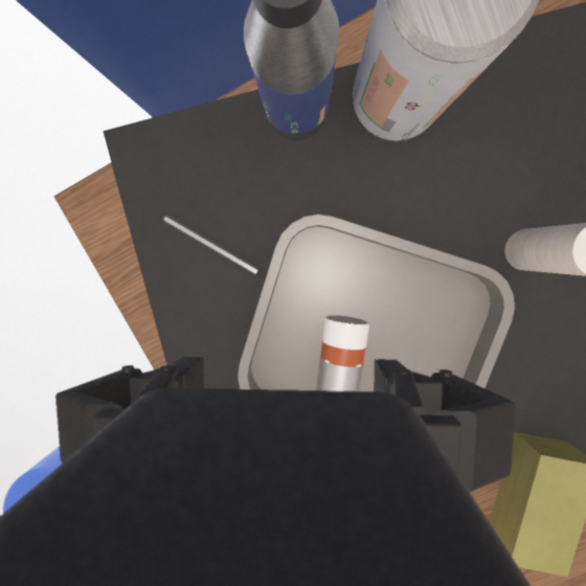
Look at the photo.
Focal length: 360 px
Is the tray at column 380, row 292 less than 10 cm from the camera?
Answer: no
Could you tell me how far apart the surface at column 511, row 477 and the cylinder at column 549, row 249 really are in centimeters? Number only.
Answer: 18.6
How far apart are the can at column 428, row 58 and the block at column 542, row 503 in real space, point to point in centimeters? Number only.
Answer: 30.7
